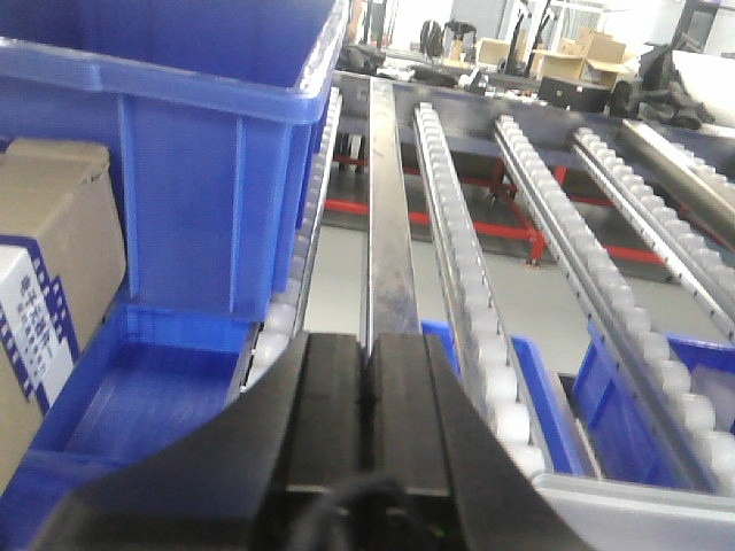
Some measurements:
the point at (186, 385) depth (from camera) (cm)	95.6
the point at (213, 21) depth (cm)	68.8
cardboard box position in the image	(47, 264)
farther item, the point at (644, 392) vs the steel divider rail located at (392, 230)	steel divider rail located at (392, 230)
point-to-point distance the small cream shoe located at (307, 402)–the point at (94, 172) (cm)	not in the image
